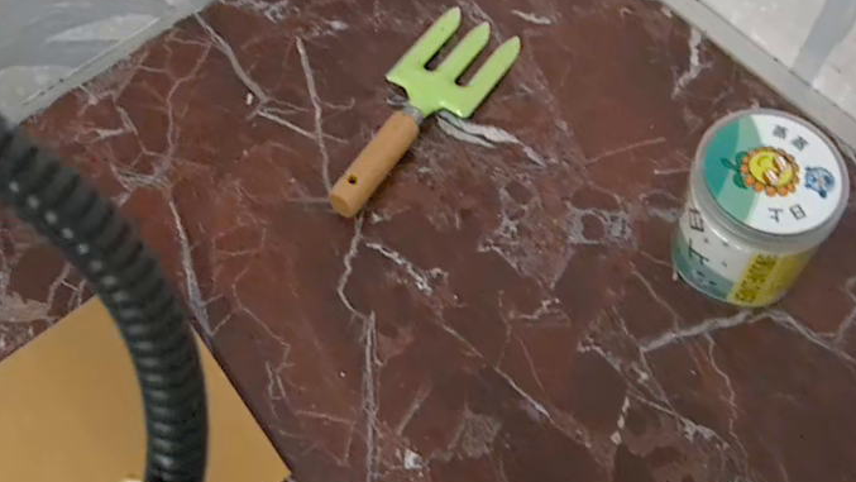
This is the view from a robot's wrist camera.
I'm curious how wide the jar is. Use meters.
About 0.08 m.
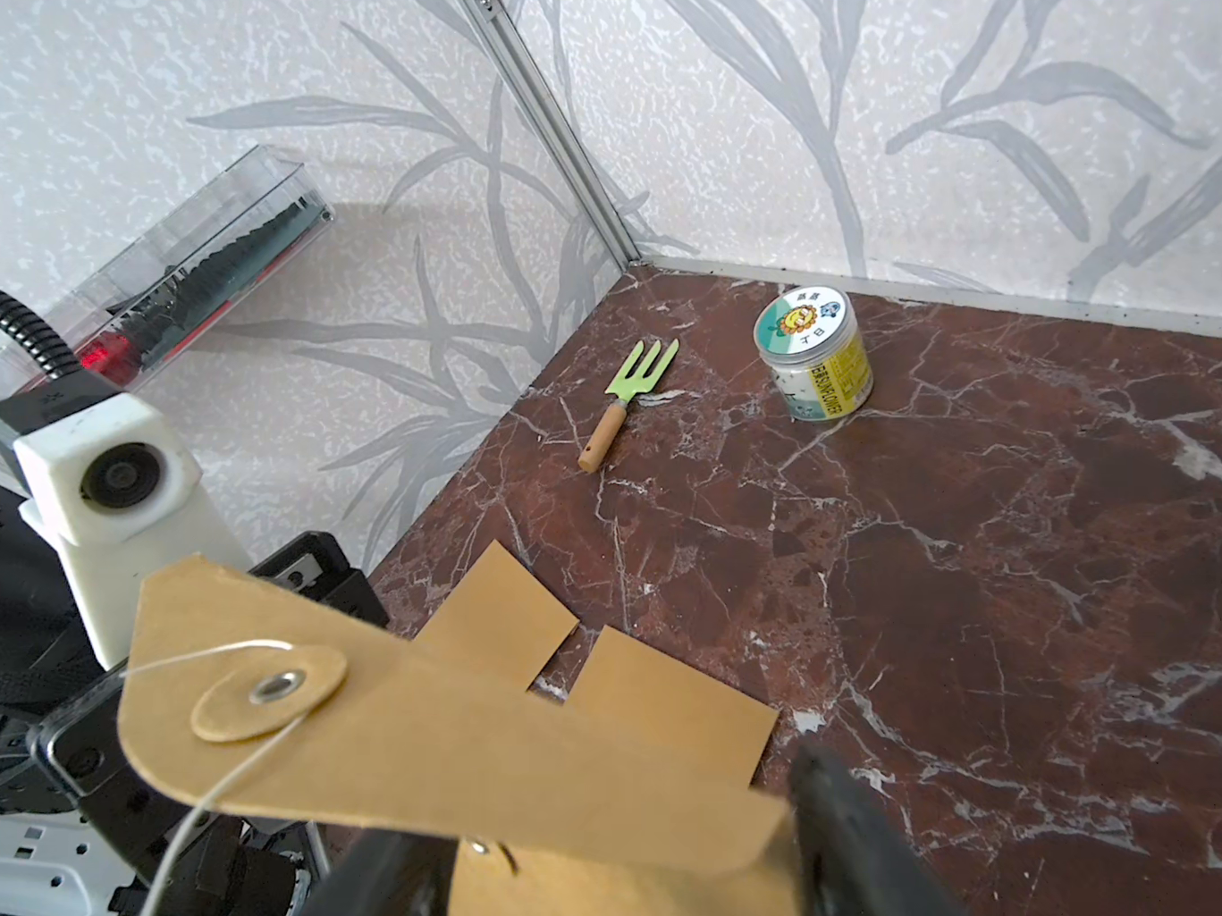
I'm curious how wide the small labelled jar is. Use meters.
About 0.08 m.
